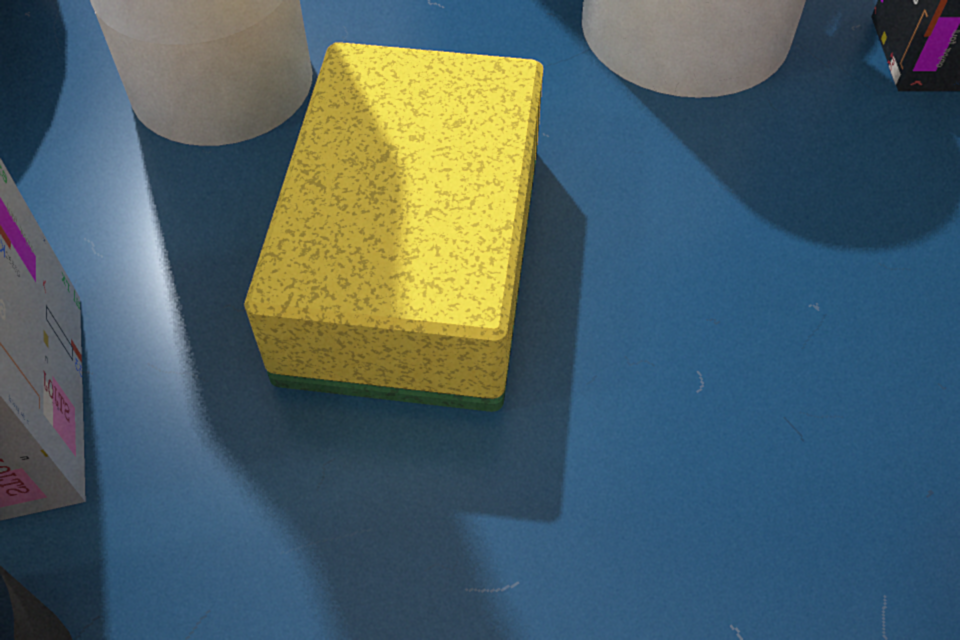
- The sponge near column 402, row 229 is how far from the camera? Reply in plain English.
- Roughly 242 millimetres.
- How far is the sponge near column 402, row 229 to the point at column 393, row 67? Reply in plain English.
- About 59 millimetres.
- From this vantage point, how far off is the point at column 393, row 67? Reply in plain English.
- Depth: 275 millimetres.
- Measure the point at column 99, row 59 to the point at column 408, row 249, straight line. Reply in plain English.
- Best guess: 161 millimetres.
